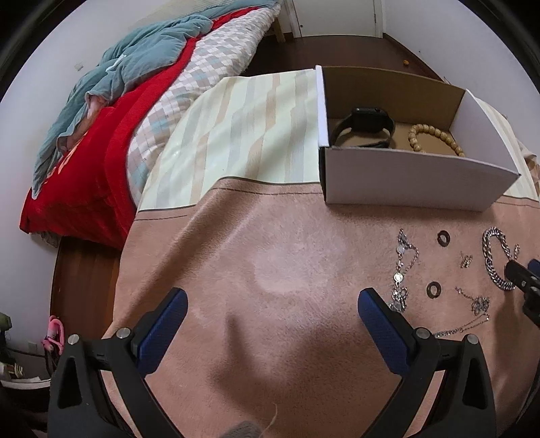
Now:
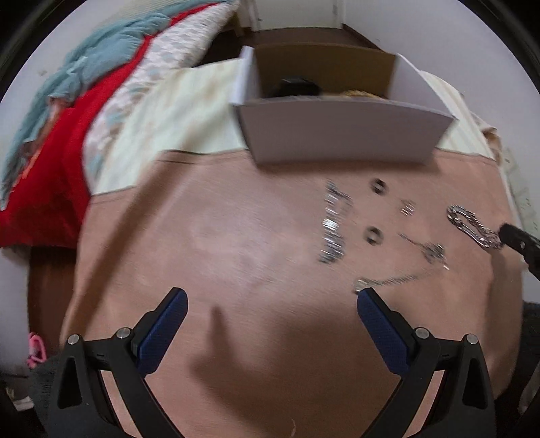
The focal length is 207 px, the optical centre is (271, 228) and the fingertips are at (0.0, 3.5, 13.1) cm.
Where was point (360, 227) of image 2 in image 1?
[423, 280]
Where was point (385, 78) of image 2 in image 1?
[452, 113]
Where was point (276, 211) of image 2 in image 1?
[345, 257]
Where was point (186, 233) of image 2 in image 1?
[249, 271]
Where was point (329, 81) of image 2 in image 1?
[396, 110]
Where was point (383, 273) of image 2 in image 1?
[437, 326]
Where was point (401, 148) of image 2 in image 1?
[467, 199]
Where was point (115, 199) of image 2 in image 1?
[164, 218]
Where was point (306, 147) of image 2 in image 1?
[382, 193]
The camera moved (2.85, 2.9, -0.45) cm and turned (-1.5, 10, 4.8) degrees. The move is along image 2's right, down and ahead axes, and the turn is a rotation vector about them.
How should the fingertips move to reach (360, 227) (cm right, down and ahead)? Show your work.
Match in image 1: (423, 280)
Lens distortion: too large to triangulate
Depth ≈ 15.1 cm
Right of the camera ≈ 7.0 cm
Down from the camera ≈ 0.0 cm
From the fingertips = (right, down, depth) - fingertips = (7.0, 0.0, 15.1) - (0.0, 3.5, 13.1) = (7.0, -3.5, 2.0) cm
If I closed now, would that point be between the fingertips? no
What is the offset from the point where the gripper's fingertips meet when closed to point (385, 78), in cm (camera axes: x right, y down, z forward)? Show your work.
Match in image 1: (452, 113)
Lens distortion: significant, but it mostly cancels in the depth
Without the rotation = (452, 113) rotated by (1.5, -10, -4.8) degrees = (389, 108)
Shift in y = 108 - 78 = 30 px
Pixels from centre = 108 - 228 = -120 px
Depth = (focal length · move down - pixels from centre · move ahead) / shift = (207 · 2.9 - (-120) · (-0.45)) / 30 = (600.3 - 54) / 30 = 546.3 / 30 = 18.2 cm
Right of the camera ≈ 14.5 cm
Down from the camera ≈ -19.1 cm
From the fingertips = (right, down, depth) - fingertips = (14.5, -19.1, 18.2) - (0.0, 3.5, 13.1) = (14.5, -22.6, 5.1) cm
If I closed now, would that point be between the fingertips? no
